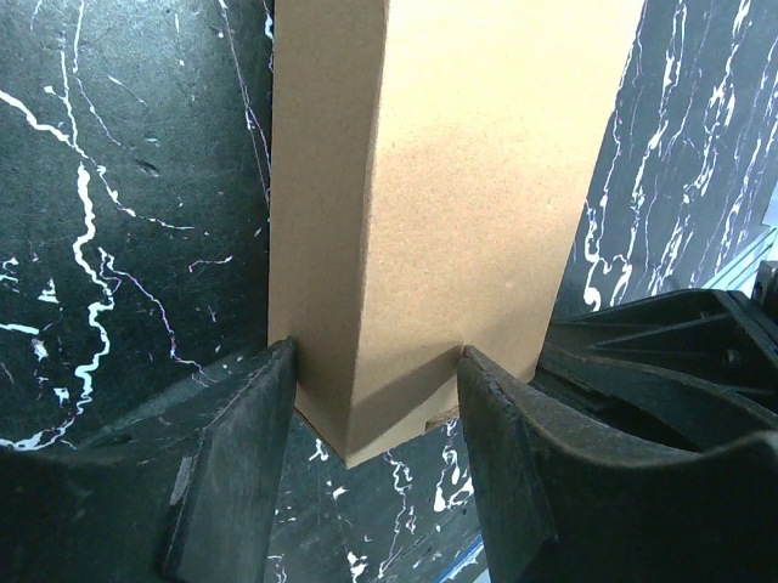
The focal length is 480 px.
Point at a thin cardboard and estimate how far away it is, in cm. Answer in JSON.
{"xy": [439, 124], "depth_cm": 10.6}
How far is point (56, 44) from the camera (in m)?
0.099
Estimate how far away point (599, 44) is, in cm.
13.0
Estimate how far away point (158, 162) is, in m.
0.120
